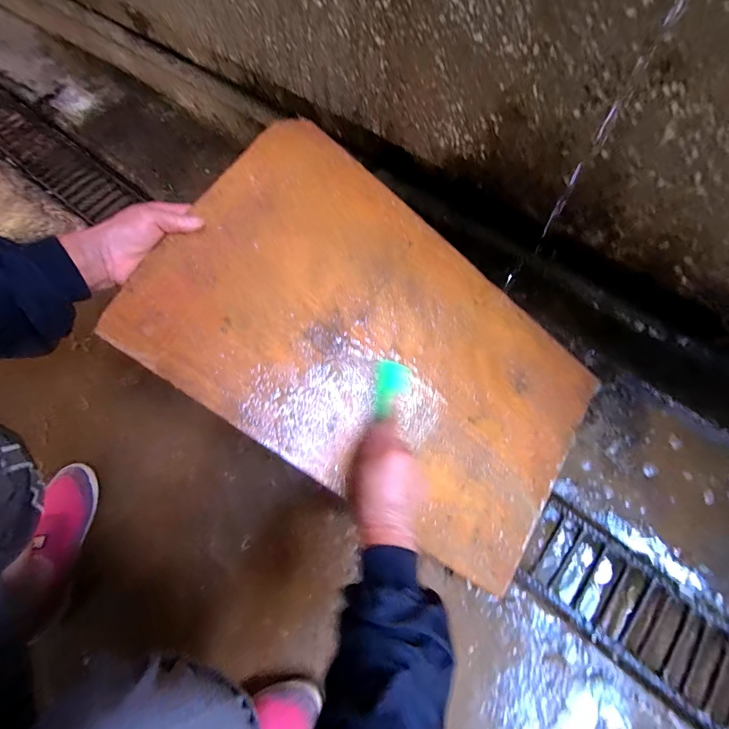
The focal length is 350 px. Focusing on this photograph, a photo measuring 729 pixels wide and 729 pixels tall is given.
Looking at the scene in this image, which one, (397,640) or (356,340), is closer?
(397,640)

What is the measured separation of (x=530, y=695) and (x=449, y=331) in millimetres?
482

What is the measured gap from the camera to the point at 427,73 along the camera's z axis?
14.16 inches

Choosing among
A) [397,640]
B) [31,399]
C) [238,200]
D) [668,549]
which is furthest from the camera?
[31,399]

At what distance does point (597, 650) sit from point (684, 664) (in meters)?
0.113

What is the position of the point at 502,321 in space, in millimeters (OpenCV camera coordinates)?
(206, -65, 526)

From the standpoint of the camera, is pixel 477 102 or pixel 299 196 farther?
pixel 299 196

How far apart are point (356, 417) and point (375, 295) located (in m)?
0.163

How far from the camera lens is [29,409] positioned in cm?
62.2

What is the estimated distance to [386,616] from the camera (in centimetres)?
29.3

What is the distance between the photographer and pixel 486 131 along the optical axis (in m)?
0.369

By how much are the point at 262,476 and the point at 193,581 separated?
0.560 feet

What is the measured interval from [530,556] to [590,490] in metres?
0.136

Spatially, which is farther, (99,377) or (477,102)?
(99,377)

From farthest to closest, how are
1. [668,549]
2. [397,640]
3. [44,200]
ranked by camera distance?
[44,200]
[668,549]
[397,640]

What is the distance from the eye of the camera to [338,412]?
43.0cm

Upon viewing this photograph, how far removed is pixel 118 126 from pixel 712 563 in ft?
5.014

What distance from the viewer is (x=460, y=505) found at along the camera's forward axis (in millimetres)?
476

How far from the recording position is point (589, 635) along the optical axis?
1.572 ft

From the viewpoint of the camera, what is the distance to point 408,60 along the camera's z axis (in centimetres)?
36.2

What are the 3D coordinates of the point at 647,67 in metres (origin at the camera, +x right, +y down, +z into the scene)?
(0.207, -0.218, 0.257)

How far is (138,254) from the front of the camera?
1.230 ft

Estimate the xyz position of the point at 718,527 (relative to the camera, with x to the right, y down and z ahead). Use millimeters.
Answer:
(528, 243, 525)
